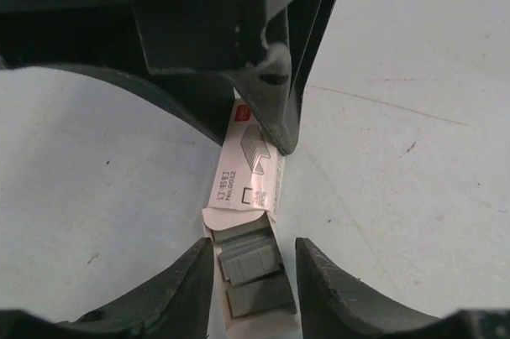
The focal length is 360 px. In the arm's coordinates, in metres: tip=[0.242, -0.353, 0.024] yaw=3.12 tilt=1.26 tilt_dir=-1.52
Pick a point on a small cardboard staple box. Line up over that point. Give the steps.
Small cardboard staple box: pixel (252, 287)
Going straight down, the gripper lands at: (257, 249)
Offset right in the picture ≈ -0.003 m
Offset up in the picture ≈ -0.015 m
Picture right, in the arm's axes = (cos(yaw), sin(yaw)) = (cos(3.12), sin(3.12)) = (-1.000, 0.022)
Picture up, in the arm's axes = (-sin(yaw), cos(yaw)) = (-0.022, -1.000)
Move = offset right × picture right + offset up × picture up = -0.003 × (-1.000, 0.022) + (-0.015) × (-0.022, -1.000) = (0.003, 0.015) m
New position = tip + move = (0.242, -0.353) + (0.003, 0.015) = (0.245, -0.338) m
Distance to move = √(0.003² + 0.015²) = 0.015 m
Lined up before moving (within 0.02 m)? 0.015 < 0.02, so yes
